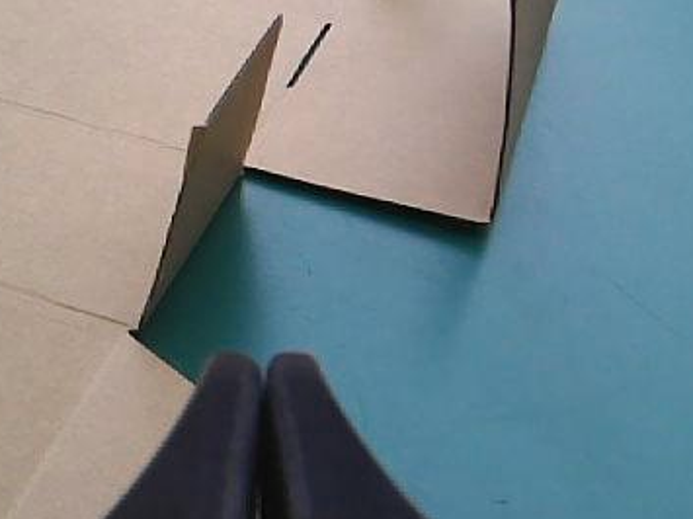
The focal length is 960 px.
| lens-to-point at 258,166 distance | 399 mm |
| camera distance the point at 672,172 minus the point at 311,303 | 74 mm |
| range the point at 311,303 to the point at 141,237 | 71 mm |
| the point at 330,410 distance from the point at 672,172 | 354 mm |
